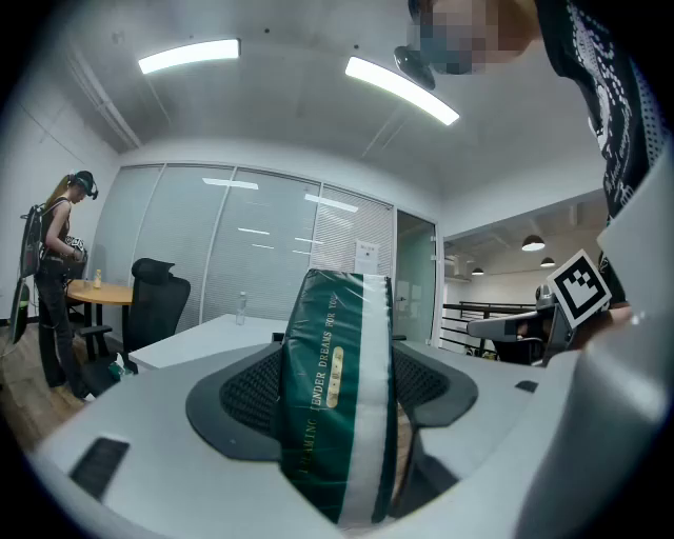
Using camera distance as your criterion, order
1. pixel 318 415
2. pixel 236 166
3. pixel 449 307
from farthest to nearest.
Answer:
pixel 449 307, pixel 236 166, pixel 318 415

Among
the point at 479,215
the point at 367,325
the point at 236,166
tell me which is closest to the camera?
the point at 367,325

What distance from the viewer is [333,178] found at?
6.403 feet

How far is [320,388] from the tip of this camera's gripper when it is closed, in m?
0.043

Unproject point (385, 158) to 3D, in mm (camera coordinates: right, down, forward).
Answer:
(825, -1809, 2249)

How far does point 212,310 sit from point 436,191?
3.892m

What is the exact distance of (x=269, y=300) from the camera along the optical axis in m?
1.556

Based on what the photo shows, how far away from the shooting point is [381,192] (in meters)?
2.159

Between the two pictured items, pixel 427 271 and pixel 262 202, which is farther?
pixel 427 271

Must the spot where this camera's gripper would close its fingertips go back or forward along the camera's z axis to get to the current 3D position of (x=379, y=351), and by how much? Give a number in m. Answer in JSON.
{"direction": "back", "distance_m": 0.025}

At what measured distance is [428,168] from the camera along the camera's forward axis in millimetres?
2543

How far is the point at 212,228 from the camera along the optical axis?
144.5 cm

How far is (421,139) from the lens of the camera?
214.4cm

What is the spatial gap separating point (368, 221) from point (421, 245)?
3.595 feet

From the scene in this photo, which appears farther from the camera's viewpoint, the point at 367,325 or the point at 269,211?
the point at 269,211

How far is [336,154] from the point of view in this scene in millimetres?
2003

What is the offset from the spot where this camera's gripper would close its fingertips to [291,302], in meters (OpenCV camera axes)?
(-0.479, 0.314, 1.510)

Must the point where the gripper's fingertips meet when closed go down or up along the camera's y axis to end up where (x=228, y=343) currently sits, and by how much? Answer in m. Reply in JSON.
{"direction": "down", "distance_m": 0.311}

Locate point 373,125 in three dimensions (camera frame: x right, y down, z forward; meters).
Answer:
(0.603, -2.293, 2.013)

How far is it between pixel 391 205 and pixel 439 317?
1.915m

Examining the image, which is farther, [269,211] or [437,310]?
[437,310]

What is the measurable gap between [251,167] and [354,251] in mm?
1646

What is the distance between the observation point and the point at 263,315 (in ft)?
4.996

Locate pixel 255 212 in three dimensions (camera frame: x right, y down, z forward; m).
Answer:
(-0.897, -0.625, 1.610)

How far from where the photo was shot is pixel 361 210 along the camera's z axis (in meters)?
2.015

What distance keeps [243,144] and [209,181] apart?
2.293ft

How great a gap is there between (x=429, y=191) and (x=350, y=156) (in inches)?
61.50
